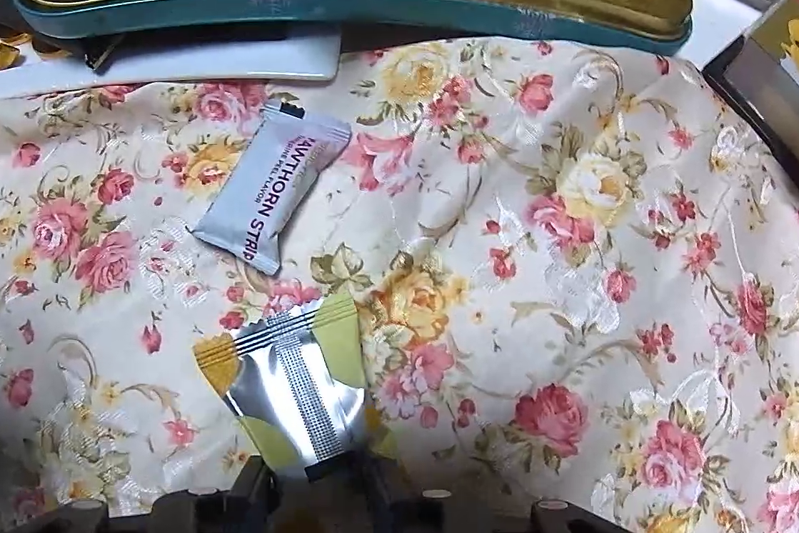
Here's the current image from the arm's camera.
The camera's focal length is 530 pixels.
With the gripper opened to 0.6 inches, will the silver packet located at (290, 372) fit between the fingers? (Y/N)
N

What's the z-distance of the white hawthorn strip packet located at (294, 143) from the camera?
7.0 inches

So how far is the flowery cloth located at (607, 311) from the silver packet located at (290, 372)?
4.3 inches

